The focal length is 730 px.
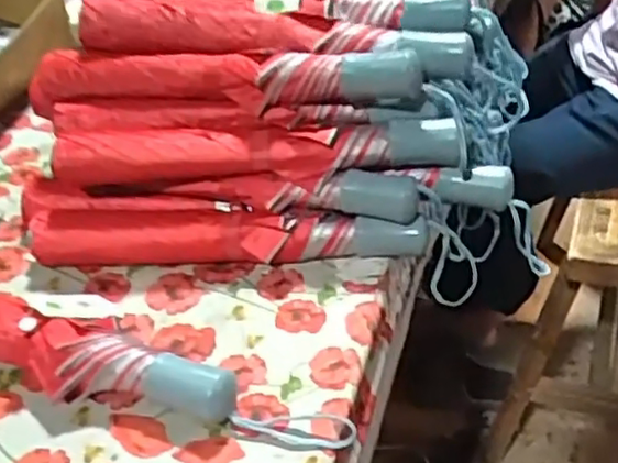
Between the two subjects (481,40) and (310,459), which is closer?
(310,459)

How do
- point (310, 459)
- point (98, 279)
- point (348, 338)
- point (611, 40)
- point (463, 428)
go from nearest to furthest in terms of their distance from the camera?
point (310, 459) → point (348, 338) → point (98, 279) → point (611, 40) → point (463, 428)

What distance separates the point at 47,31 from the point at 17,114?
0.141m

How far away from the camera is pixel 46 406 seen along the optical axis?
531 mm

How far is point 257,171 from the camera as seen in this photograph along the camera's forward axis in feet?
1.978

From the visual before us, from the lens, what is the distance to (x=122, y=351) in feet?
1.698

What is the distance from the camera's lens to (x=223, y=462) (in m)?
0.480

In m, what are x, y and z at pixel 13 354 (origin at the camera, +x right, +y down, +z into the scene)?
(-0.219, 0.091, 0.540)

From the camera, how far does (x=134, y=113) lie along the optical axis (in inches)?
25.01

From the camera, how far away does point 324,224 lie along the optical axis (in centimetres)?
60.6

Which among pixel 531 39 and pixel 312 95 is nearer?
pixel 312 95

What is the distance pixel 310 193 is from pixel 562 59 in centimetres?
77.1

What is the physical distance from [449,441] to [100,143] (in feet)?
3.157

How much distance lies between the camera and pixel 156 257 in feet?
2.065

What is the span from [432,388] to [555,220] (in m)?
0.514

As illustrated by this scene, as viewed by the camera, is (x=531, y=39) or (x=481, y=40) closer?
(x=481, y=40)

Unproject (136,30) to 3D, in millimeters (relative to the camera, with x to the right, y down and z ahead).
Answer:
(-150, -175, 641)

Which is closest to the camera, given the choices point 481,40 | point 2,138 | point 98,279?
point 98,279

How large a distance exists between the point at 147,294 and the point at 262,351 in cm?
12.1

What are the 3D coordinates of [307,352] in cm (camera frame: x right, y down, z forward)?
(-0.1, 9.1, 54.7)

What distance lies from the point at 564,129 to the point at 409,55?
50.4cm

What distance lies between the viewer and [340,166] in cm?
58.8

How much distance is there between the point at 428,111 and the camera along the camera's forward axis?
1.947 feet
